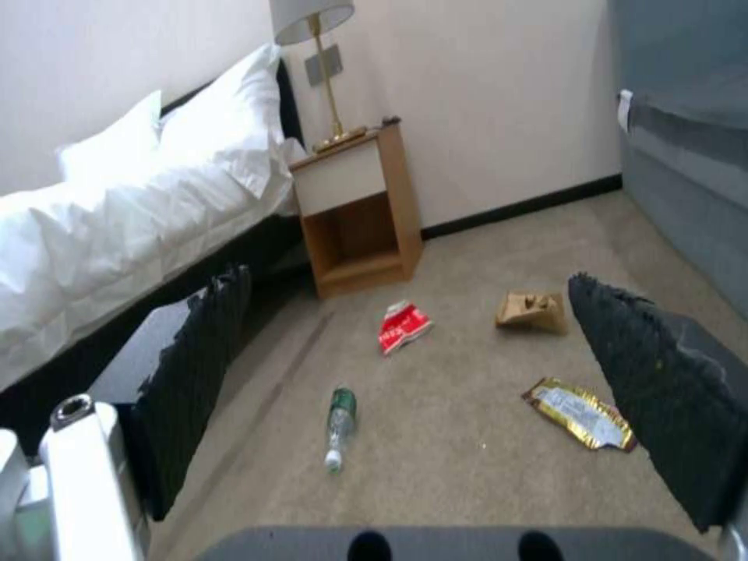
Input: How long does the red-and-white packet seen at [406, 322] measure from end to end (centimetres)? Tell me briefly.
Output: Maybe 14.4 cm.
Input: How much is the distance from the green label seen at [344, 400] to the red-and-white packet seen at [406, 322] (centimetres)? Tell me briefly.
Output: 34.2 cm or so.
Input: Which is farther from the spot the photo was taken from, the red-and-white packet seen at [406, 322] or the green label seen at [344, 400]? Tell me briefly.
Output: It's the red-and-white packet.
